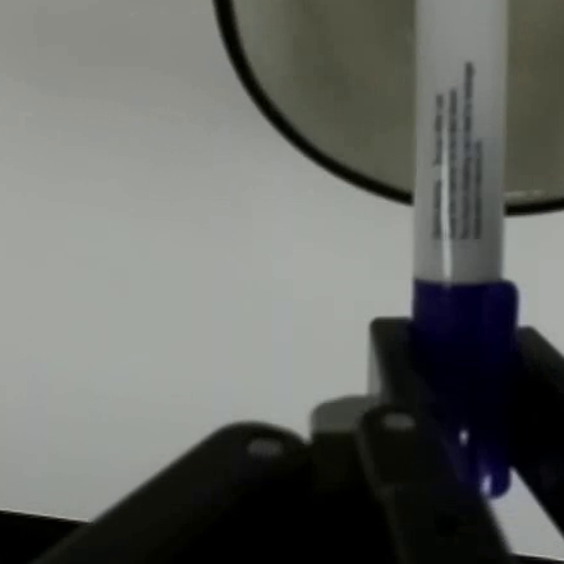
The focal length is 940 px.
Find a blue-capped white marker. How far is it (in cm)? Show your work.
Location: (466, 303)
Edges: (416, 152), (504, 152)
Span in pixels = 504 - 416 = 88 px
Physical span ≈ 1.5 cm
Distance = focal length × physical span / span in pixels = 940 × 1.5 / 88 = 16.0 cm
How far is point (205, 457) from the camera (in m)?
0.118
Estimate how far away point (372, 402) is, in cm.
14.1
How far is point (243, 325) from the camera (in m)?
0.360
